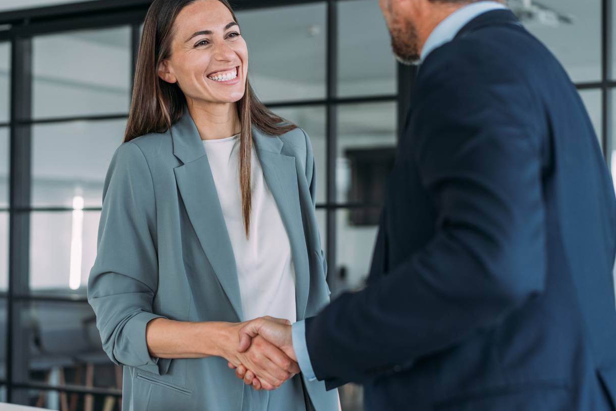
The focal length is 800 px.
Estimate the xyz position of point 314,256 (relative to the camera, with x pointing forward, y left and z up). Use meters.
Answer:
(1.61, -0.01, -0.10)

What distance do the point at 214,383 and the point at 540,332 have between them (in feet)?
2.39

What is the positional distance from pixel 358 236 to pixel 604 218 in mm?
4579

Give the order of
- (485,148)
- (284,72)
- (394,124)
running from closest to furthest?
(485,148) → (284,72) → (394,124)

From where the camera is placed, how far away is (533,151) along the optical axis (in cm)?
87

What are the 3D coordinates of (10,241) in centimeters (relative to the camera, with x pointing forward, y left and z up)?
(465, 173, -21)

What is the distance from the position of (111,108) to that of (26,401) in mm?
1757

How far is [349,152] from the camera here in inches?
237

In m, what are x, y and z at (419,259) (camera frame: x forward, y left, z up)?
(0.90, -0.13, -0.06)

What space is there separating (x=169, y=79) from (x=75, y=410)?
3.37 meters

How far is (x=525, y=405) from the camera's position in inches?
35.4

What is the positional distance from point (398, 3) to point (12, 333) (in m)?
4.14

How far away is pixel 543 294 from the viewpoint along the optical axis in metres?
0.91

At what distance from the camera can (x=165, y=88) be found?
168cm

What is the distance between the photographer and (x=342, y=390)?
4.15 m

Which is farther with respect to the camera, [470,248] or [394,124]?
[394,124]

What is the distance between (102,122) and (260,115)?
3.10m

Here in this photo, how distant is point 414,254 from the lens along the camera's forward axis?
0.92m

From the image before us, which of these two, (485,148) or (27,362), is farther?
(27,362)

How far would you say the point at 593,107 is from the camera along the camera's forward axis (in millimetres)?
3502

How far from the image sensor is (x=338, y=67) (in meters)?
4.00

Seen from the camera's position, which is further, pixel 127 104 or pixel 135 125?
pixel 127 104

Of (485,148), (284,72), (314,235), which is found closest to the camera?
(485,148)
